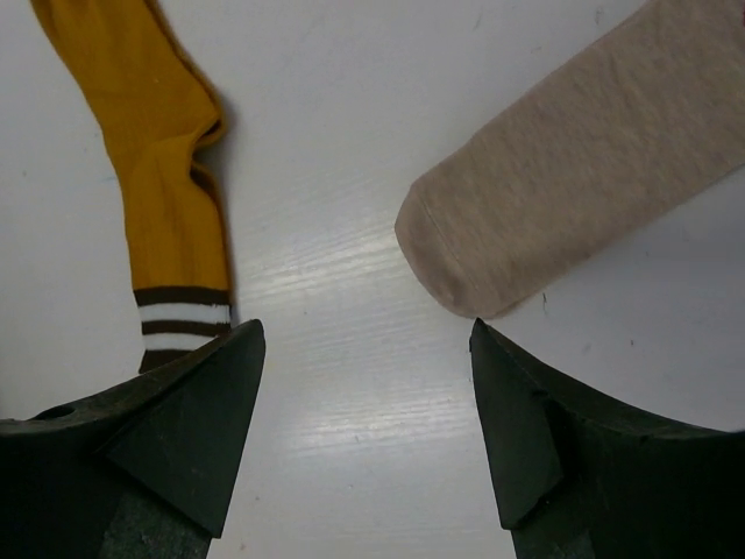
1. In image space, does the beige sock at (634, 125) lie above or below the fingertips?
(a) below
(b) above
b
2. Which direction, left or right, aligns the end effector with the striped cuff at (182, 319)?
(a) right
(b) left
b
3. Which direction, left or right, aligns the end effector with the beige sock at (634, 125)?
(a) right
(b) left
a
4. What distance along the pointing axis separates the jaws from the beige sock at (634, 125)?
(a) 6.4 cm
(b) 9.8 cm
b
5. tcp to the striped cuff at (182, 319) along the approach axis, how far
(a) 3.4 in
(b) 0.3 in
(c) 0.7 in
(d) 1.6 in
a
